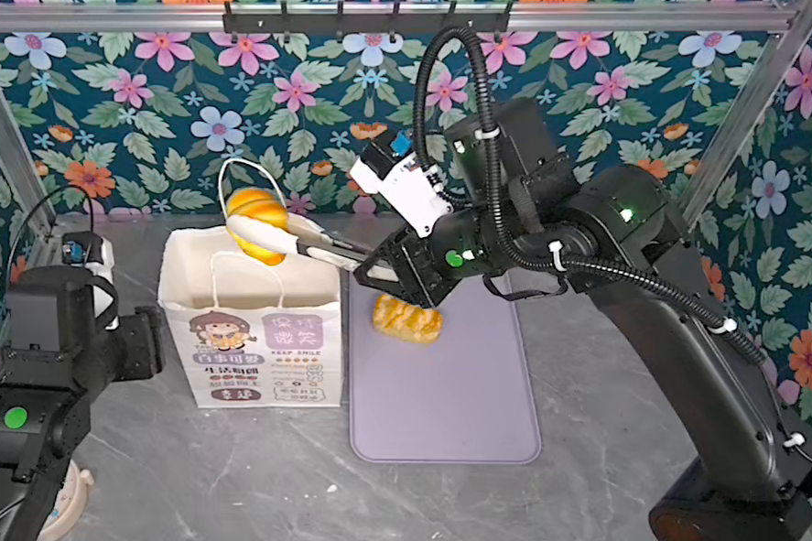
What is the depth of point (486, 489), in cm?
91.2
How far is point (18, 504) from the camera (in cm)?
44.5
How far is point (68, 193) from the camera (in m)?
1.235
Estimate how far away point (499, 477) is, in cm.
92.5
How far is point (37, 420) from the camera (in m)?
0.471
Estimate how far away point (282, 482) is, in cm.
92.6
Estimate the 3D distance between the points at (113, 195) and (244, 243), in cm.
61.5
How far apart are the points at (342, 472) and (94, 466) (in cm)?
34.9
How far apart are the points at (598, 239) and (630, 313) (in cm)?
6.0
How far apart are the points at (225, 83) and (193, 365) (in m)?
0.454
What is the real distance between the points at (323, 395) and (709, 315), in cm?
59.9
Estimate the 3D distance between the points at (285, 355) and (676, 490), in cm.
47.7
